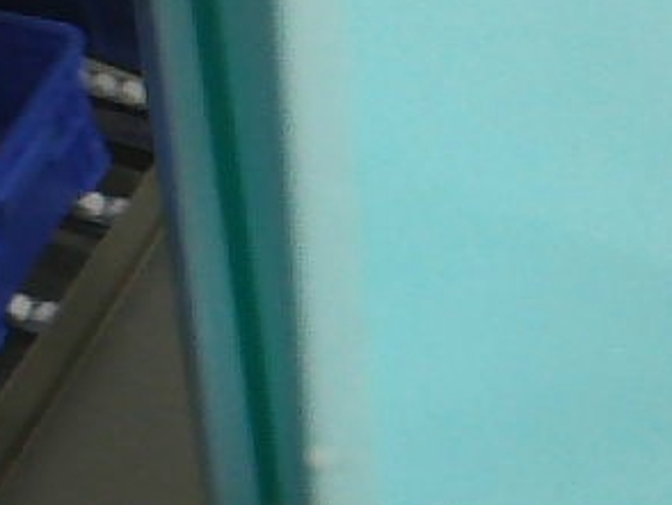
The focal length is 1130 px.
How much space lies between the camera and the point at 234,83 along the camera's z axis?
88 mm

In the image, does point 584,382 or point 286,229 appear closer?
point 286,229

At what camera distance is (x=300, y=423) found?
0.086 metres

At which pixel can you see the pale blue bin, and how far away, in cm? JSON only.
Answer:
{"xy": [661, 225], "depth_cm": 20.8}

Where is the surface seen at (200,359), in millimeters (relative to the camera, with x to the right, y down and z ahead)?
(-12, 10, 102)

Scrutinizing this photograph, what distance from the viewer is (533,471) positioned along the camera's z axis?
0.242m

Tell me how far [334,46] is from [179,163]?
2.4cm

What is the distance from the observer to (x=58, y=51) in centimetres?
90.9

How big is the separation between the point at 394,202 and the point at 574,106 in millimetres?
34

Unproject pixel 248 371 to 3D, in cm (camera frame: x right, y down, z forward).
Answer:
(-0.7, 1.0, 9.1)

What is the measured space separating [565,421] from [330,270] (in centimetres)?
16.1

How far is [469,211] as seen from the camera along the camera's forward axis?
204 mm

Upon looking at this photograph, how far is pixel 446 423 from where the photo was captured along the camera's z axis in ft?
0.767

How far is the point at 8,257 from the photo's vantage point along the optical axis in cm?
92.1

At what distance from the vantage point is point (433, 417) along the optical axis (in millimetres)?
232

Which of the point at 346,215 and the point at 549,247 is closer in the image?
the point at 346,215

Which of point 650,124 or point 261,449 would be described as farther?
point 650,124

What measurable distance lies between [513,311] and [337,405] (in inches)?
5.32
